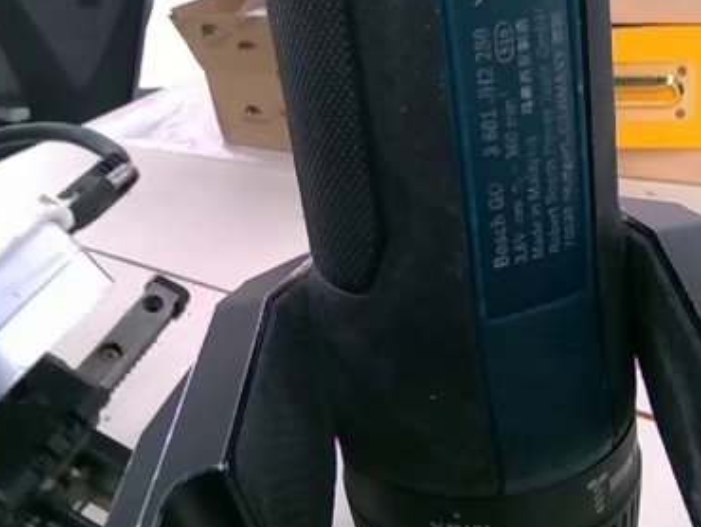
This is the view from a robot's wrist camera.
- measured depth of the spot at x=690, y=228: 7.7 cm
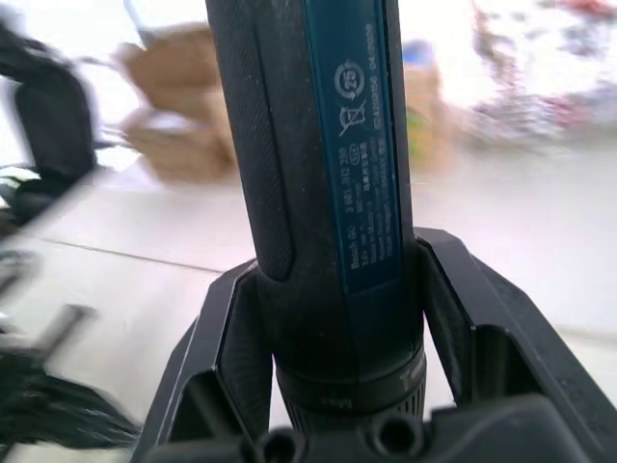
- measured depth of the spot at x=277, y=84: 6.1 cm
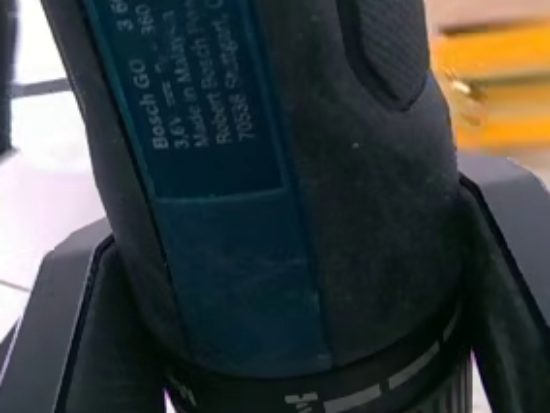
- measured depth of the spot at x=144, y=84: 6.2 cm
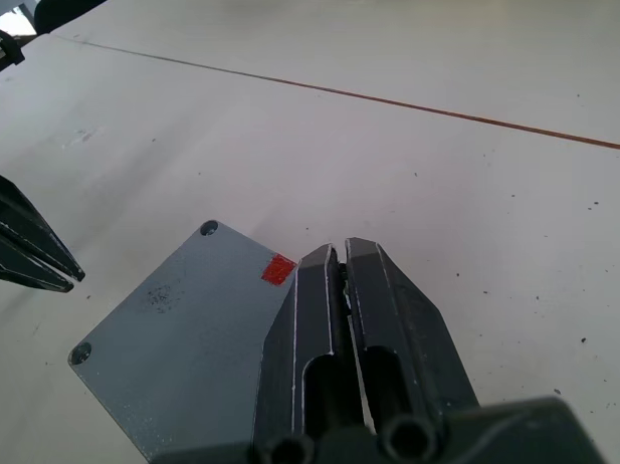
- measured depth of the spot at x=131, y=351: 12.5 cm
